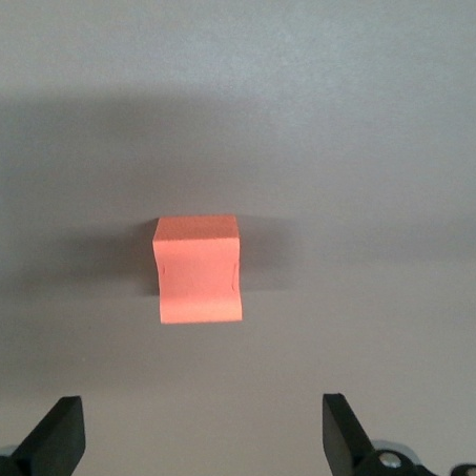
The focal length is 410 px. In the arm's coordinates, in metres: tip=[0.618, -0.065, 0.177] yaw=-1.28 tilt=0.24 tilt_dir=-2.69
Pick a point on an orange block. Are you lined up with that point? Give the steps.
Orange block: pixel (197, 249)
Going straight down, the gripper lands at: (205, 274)
Gap right in the picture ≈ -0.006 m
Gap up in the picture ≈ 0.018 m
Picture right, in the arm's axes = (cos(yaw), sin(yaw)) = (cos(-1.28), sin(-1.28)) = (0.287, -0.958)
Picture up, in the arm's axes = (-sin(yaw), cos(yaw)) = (0.958, 0.287)
Move = gap right · picture right + gap up · picture up = -0.006 · (0.287, -0.958) + 0.018 · (0.958, 0.287) = (0.016, 0.011) m
New position = tip + move = (0.618, -0.065) + (0.016, 0.011) = (0.634, -0.054) m
Length of the move = √(0.016² + 0.011²) = 0.019 m
Lined up (within 0.02 m)? 0.019 < 0.02, so yes
